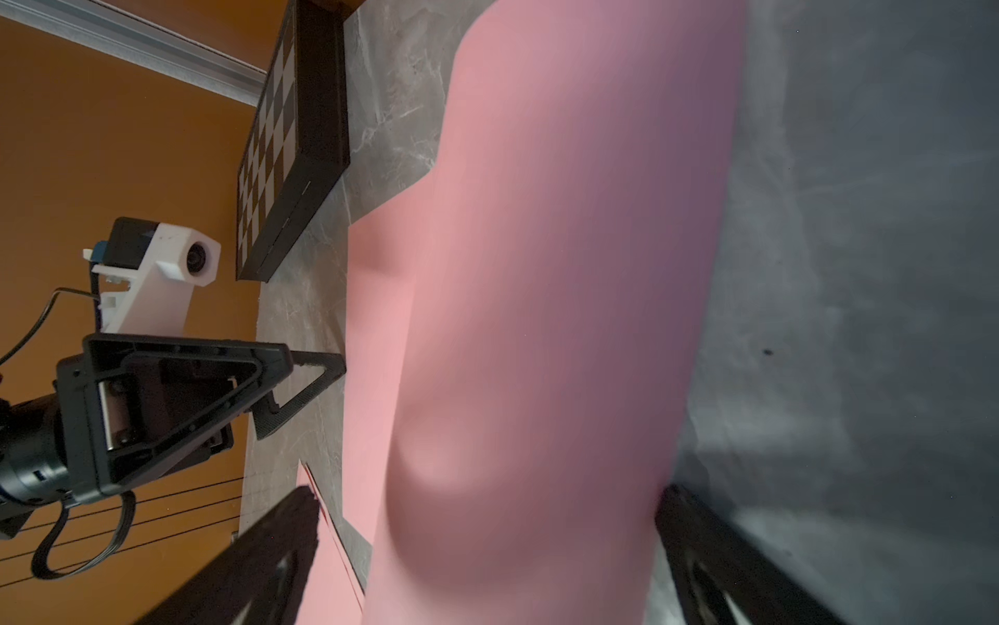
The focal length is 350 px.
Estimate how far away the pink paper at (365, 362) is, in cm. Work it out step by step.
Real span ≈ 21.2 cm
Edge pixels: (343, 497), (392, 198)
Apparent span = √((392 - 343)² + (497 - 198)²) = 303 px
Depth = focal length × real span / apparent span = 350 × 21.2 / 303 = 24.5 cm
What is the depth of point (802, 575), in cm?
7.9
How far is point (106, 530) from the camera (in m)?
0.533
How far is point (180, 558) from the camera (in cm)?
60.5
